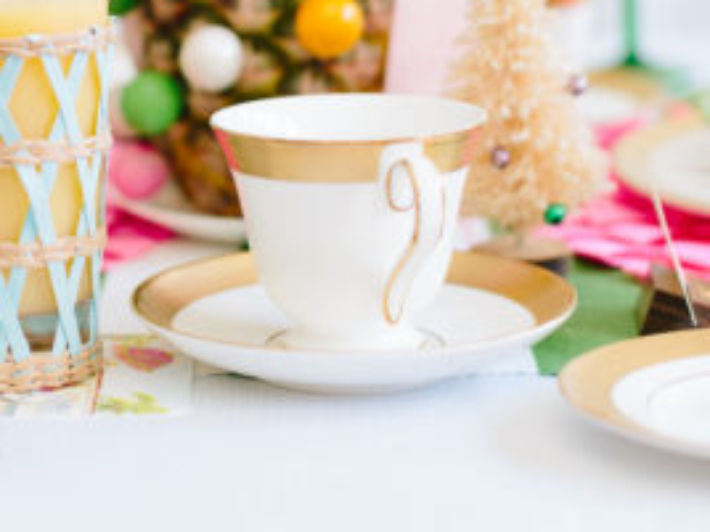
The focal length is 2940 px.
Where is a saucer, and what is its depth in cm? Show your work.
Pixel: (451, 326)
Endpoints: (144, 321), (568, 316)
Size in pixels = sqrt((568 - 144)**2 + (321 - 316)**2) = 424 px
Actual size ~ 13.7 cm
Distance from the camera = focal length * actual size / size in pixels = 2940 * 13.7 / 424 = 95.0 cm
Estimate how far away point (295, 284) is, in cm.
90.7
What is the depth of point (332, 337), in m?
0.916
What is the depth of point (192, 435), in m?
0.873
